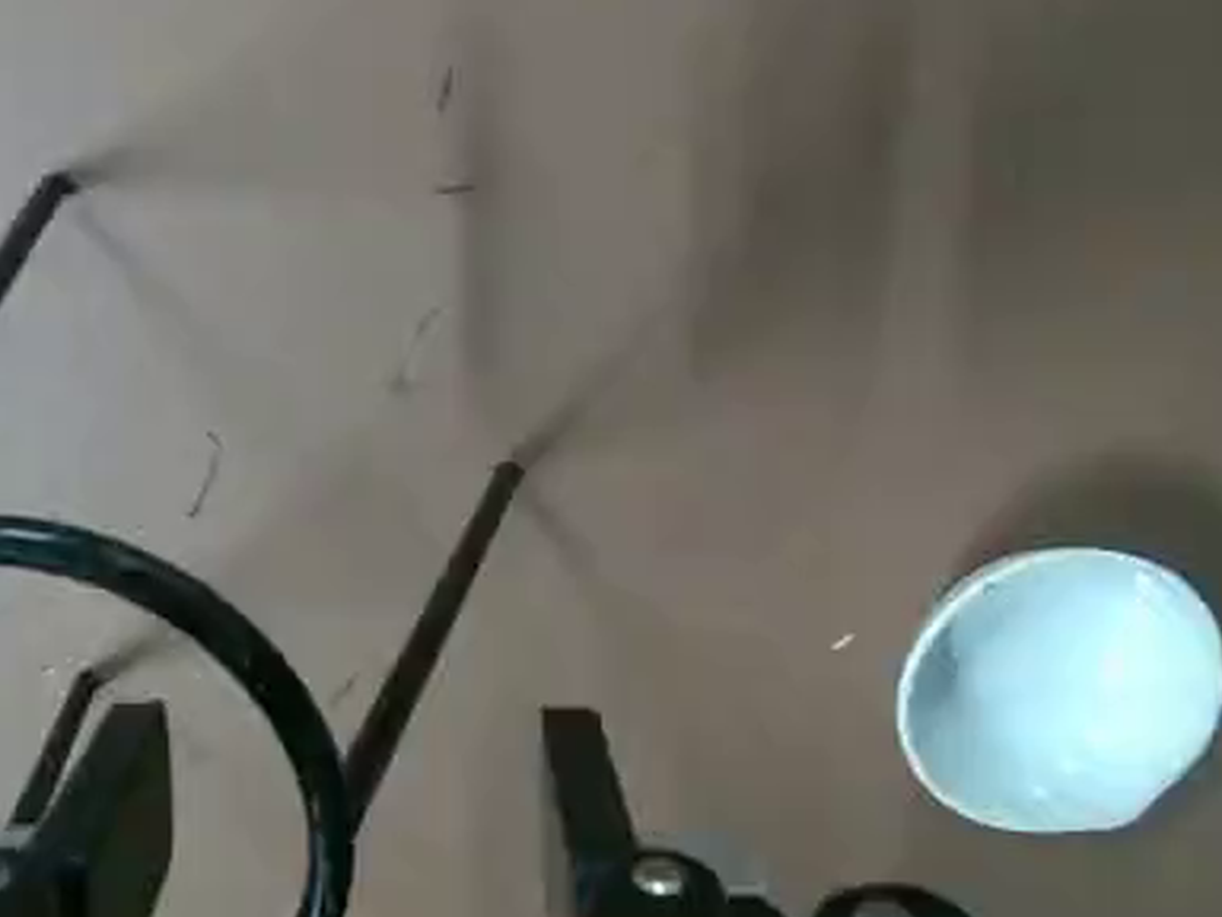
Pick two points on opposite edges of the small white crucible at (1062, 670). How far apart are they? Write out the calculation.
Actual span ≈ 6.2 cm
Edges: (1062, 549), (1062, 832)
Span in the image = 832 - 549 = 283 px
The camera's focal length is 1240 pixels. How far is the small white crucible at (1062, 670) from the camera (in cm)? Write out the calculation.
Distance from the camera = focal length × actual span / span in the image = 1240 × 6.2 / 283 = 27.2 cm
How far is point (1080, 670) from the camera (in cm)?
26.5
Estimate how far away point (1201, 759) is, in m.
0.278
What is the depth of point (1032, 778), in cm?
26.6
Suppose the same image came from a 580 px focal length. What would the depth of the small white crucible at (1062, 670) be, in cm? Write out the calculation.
Distance from the camera = focal length × actual span / span in the image = 580 × 6.2 / 283 = 12.7 cm
